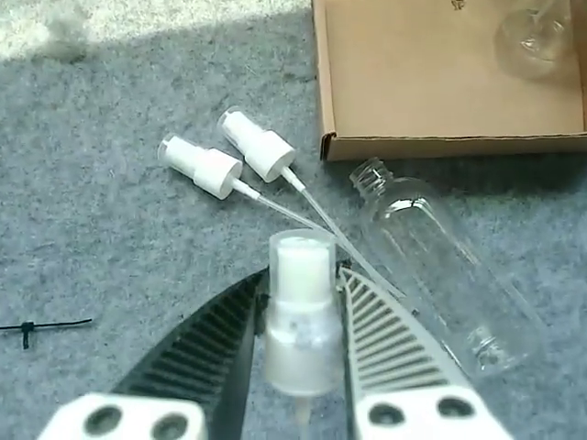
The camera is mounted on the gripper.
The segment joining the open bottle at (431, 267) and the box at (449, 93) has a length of 9.7cm.
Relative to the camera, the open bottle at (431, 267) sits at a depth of 22.0cm.
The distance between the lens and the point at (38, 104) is 24.2cm.
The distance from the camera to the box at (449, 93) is 23.0cm.
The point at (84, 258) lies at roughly 22.9cm from the camera.
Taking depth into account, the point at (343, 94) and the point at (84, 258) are 16.9cm apart.
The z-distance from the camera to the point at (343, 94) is 23.2cm.
